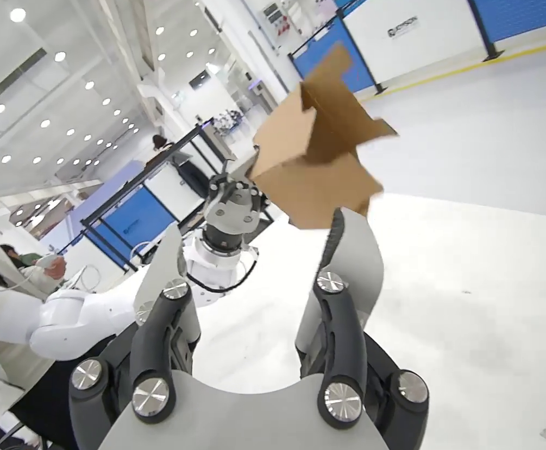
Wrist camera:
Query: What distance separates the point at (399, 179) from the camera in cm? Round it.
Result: Roughly 174 cm.
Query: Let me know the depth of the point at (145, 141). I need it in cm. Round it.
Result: It's about 562 cm away.
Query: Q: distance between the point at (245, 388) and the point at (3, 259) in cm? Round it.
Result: I'd say 87 cm.
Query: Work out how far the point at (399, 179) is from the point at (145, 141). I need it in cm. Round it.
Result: Close to 558 cm.
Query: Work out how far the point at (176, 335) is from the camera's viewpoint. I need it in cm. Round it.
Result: 8 cm from the camera.
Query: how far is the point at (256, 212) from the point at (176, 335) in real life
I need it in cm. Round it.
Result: It's about 27 cm.
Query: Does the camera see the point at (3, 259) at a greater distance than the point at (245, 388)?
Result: yes
